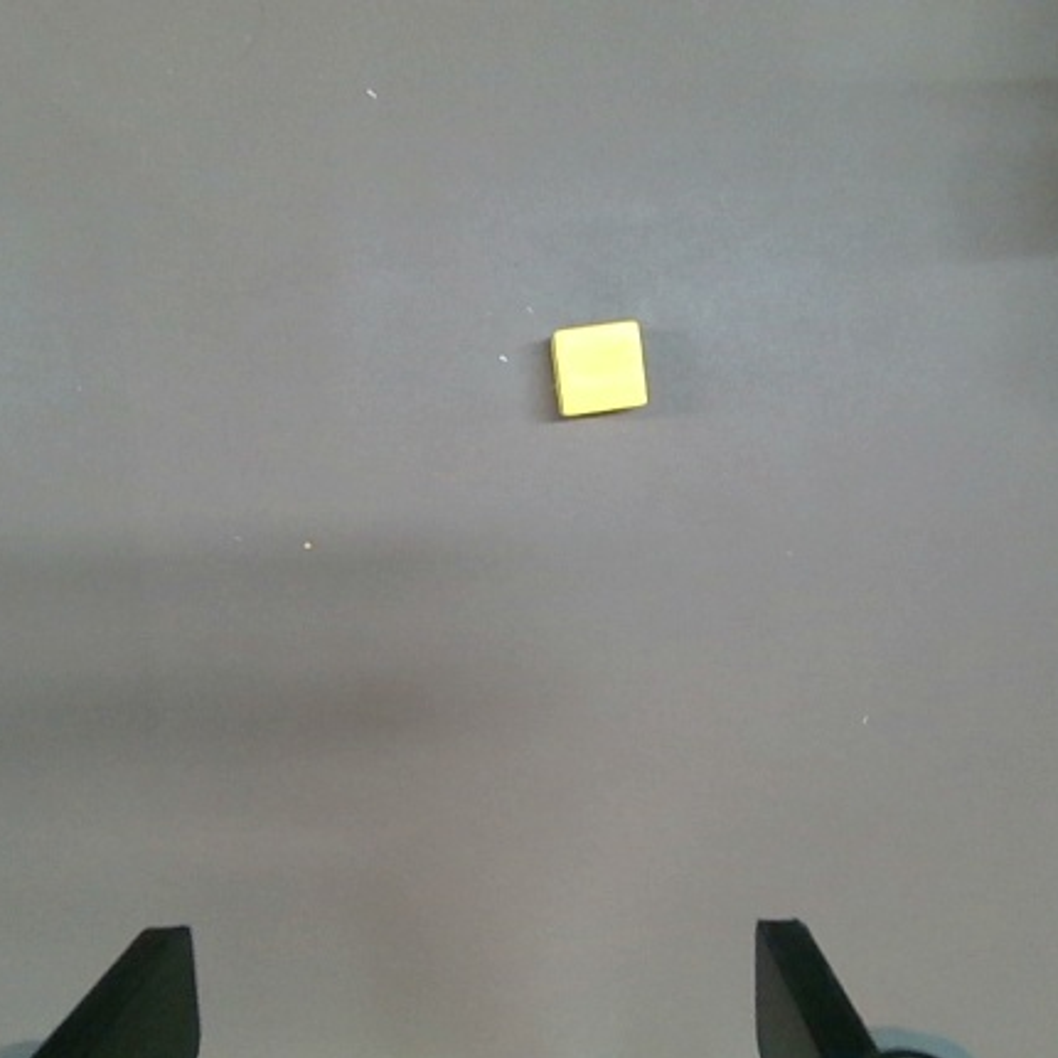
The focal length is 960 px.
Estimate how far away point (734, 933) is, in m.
0.680
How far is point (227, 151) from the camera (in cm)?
56.2
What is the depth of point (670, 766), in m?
0.651
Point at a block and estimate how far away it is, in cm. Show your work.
Pixel: (596, 367)
Opposite edges: (552, 375), (645, 364)
Span in pixels = √((645 − 552)² + (375 − 364)²) = 94 px
Actual span ≈ 5.5 cm
Depth = focal length × actual span / span in pixels = 960 × 5.5 / 94 = 56.2 cm
